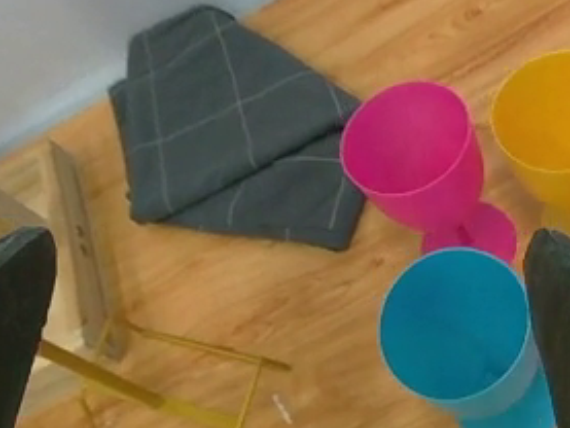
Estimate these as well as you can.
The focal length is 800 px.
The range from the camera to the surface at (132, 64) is 85.3 centimetres.
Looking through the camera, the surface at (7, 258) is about 13.4 centimetres away.
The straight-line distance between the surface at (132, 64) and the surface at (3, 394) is 75.4 centimetres.
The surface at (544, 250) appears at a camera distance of 14.1 centimetres.
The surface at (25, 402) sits 71.2 centimetres from the camera.
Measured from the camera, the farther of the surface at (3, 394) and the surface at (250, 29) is the surface at (250, 29).
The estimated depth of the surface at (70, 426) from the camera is 70.1 centimetres.
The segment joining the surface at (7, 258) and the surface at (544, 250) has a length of 9.1 centimetres.
